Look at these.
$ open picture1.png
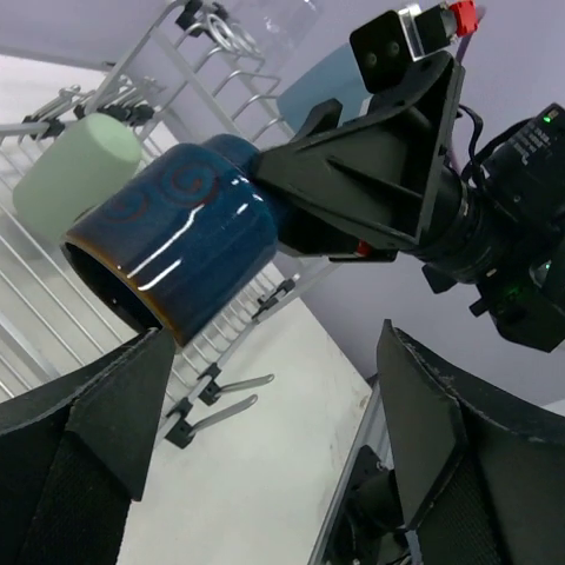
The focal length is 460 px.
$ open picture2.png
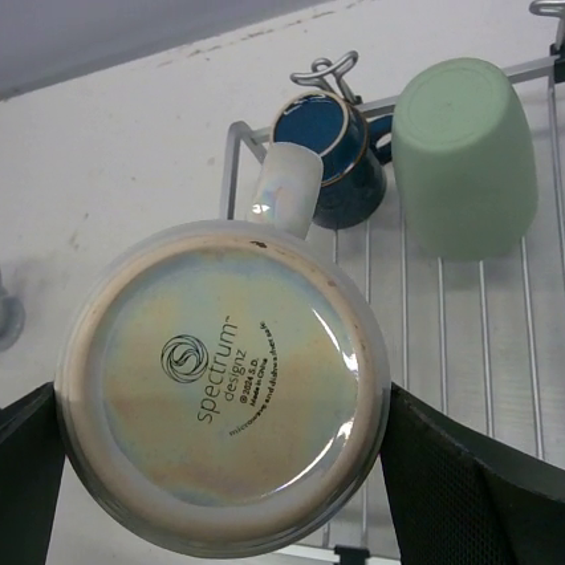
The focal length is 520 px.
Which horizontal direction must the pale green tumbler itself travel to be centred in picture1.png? right
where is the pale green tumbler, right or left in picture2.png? right
